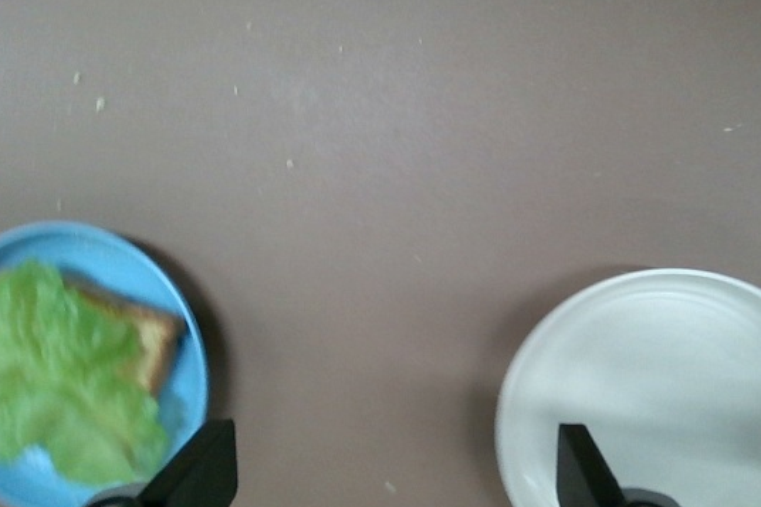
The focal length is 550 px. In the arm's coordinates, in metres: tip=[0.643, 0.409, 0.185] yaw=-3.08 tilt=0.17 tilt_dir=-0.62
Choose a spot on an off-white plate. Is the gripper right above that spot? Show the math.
Off-white plate: at (713, 399)
Going straight down, the gripper lands at: (456, 325)
Error right in the image ≈ 0.153 m
Error up in the image ≈ -0.041 m
Image right, in the arm's axes = (cos(yaw), sin(yaw)) = (cos(-3.08), sin(-3.08)) = (-0.998, -0.062)
Image up, in the arm's axes = (-sin(yaw), cos(yaw)) = (0.062, -0.998)
Move = error right * image right + error up * image up = 0.153 * (-0.998, -0.062) + (-0.041) * (0.062, -0.998) = (-0.155, 0.031) m
New position = tip + move = (0.643, 0.409) + (-0.155, 0.031) = (0.488, 0.440) m
Distance to move = sqrt((-0.155)^2 + 0.031^2) = 0.158 m
Lined up (within 0.02 m)? 0.158 >= 0.02, so no
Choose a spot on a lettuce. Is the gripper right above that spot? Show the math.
Lettuce: at (57, 354)
Going straight down, the gripper lands at: (456, 325)
Error right in the image ≈ -0.245 m
Error up in the image ≈ -0.014 m
Image right, in the arm's axes = (cos(yaw), sin(yaw)) = (cos(-3.08), sin(-3.08)) = (-0.998, -0.062)
Image up, in the arm's axes = (-sin(yaw), cos(yaw)) = (0.062, -0.998)
Move = error right * image right + error up * image up = -0.245 * (-0.998, -0.062) + (-0.014) * (0.062, -0.998) = (0.244, 0.029) m
New position = tip + move = (0.643, 0.409) + (0.244, 0.029) = (0.887, 0.438) m
Distance to move = sqrt(0.244^2 + 0.029^2) = 0.246 m
Lined up (within 0.02 m)? 0.246 >= 0.02, so no
